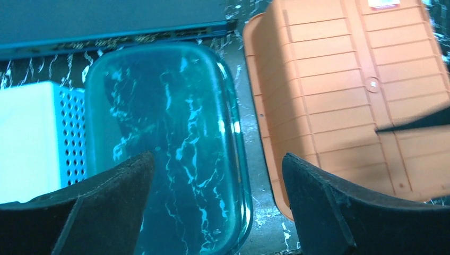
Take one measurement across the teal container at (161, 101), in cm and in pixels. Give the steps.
True span ≈ 26.2 cm
Opposite edges: (87, 163), (243, 142)
Span in the image = √((243 - 87)² + (163 - 142)²) = 157 px
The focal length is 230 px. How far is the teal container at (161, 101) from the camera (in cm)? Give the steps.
Depth = focal length × true span / span in the image = 230 × 26.2 / 157 = 38.4 cm
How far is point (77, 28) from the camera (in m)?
0.380
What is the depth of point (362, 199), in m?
0.075
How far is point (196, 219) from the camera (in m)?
0.379
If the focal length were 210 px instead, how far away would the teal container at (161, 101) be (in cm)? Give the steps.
Depth = focal length × true span / span in the image = 210 × 26.2 / 157 = 35.0 cm
